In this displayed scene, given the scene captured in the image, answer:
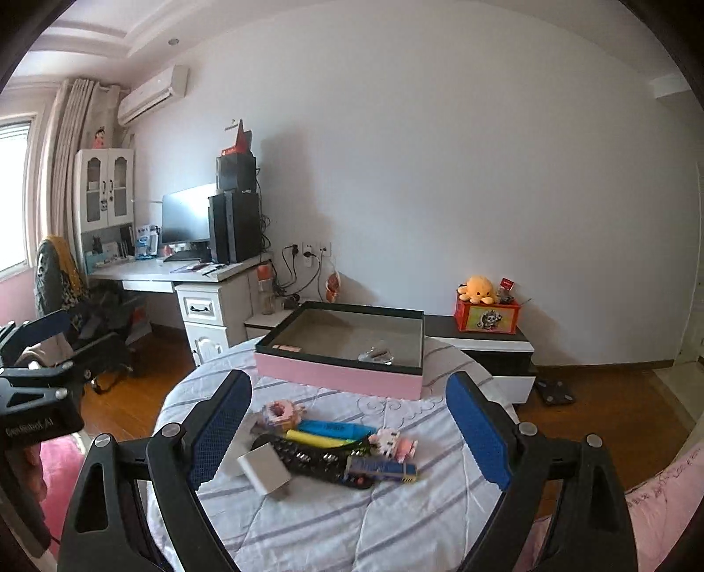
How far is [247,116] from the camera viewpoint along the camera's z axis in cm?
134.5

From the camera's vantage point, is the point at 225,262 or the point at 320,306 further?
the point at 225,262

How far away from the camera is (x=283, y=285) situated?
1609 mm

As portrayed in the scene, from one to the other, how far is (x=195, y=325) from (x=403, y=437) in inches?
48.07

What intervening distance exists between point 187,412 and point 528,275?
5.338 feet

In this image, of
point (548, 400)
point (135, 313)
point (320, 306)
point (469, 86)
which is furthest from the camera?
point (135, 313)

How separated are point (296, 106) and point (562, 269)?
72.45 inches

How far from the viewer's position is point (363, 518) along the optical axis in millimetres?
203

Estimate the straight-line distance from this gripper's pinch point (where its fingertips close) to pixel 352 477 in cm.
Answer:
19.5

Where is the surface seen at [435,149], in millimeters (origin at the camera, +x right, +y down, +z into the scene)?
(472, -801, 1214)

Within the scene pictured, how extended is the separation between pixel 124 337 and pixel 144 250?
0.766 metres

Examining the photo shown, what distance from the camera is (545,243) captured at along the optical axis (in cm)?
121.3

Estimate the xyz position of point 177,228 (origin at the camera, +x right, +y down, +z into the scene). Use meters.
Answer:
(-1.113, -0.480, 1.493)

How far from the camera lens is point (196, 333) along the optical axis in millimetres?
1228

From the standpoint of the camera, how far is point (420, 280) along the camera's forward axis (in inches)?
56.90

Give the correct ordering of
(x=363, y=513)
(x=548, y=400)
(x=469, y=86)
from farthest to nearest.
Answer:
(x=548, y=400) > (x=469, y=86) > (x=363, y=513)

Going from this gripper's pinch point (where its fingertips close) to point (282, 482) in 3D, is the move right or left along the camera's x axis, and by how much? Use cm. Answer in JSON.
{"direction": "left", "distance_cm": 6.8}

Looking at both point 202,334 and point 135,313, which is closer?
point 202,334

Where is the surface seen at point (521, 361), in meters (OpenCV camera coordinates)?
(0.847, 0.288, 1.095)

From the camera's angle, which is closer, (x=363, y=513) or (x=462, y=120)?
(x=363, y=513)

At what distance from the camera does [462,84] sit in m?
1.048

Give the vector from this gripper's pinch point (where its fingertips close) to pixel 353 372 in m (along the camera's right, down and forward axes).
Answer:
(0.009, 0.069, 0.267)

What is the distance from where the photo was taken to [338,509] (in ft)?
0.703

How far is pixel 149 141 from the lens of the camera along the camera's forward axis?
1529 millimetres

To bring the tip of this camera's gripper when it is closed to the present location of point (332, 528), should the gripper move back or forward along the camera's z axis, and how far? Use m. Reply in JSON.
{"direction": "forward", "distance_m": 0.062}

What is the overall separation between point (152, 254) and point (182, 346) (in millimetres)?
784

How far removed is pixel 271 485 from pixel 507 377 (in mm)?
1233
